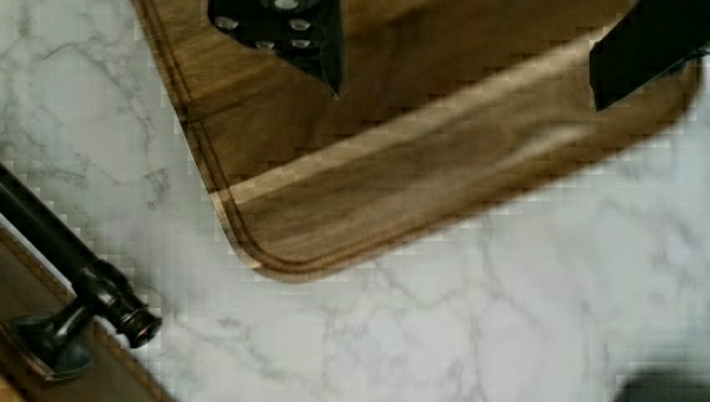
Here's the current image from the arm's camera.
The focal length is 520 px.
Depth to the point at column 501, row 74, please. (in inches) Tell me briefly.
15.6 inches or so.
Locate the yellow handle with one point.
The camera can't see the yellow handle from here.
Locate the marble table and estimate the distance from the camera (inches).
column 468, row 334, 15.6 inches
Find a dark wooden cutting board. Give the pixel, then the depth in inches.
column 419, row 176, 15.3 inches
Which is the more distant of the black bar handle and the point at column 576, row 22? Tell me briefly.
The point at column 576, row 22, by depth.
